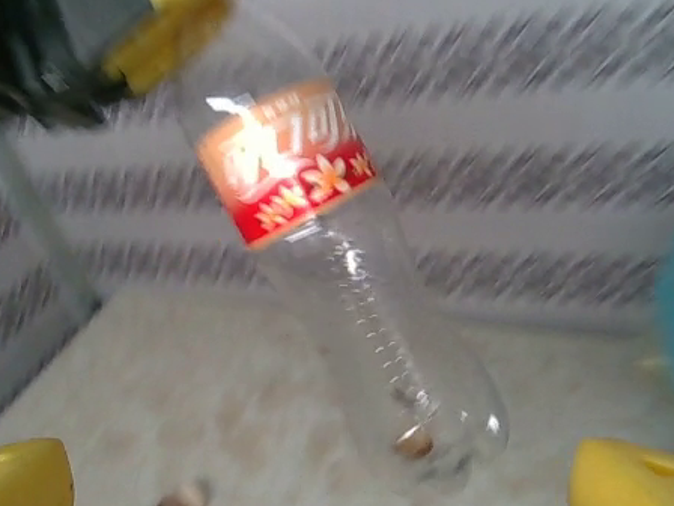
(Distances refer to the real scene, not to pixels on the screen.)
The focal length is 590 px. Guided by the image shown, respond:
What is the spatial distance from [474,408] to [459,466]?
0.085ft

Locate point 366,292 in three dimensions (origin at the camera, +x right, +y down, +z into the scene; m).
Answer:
(0.011, 0.015, 0.224)

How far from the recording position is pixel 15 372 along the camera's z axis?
3.031 feet

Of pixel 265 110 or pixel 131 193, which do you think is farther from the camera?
pixel 131 193

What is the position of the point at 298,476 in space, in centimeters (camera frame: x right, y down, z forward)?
(-4.2, 24.0, 63.7)

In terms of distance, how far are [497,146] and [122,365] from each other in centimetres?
60.0

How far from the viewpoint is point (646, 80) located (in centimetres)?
53.6

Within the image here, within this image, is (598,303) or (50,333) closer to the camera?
(598,303)

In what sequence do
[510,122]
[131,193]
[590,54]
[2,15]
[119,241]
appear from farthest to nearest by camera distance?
[119,241] > [131,193] > [510,122] > [590,54] > [2,15]

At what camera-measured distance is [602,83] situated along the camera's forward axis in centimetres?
55.1

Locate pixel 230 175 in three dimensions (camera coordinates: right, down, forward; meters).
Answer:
(-0.039, -0.028, 0.214)

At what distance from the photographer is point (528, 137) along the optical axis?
0.606m

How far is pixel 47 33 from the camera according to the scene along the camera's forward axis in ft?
0.655

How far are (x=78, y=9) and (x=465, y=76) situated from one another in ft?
1.516

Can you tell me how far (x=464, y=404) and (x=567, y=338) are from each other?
0.525 meters

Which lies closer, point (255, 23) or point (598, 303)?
point (255, 23)

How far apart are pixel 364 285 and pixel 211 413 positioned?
574mm

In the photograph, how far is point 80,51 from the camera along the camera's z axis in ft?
0.638

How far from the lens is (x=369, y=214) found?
8.75 inches

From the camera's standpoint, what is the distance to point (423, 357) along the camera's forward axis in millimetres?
232

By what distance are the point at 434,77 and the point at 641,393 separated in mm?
393

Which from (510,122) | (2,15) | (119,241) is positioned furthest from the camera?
(119,241)

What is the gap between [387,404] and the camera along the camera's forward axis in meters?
0.233
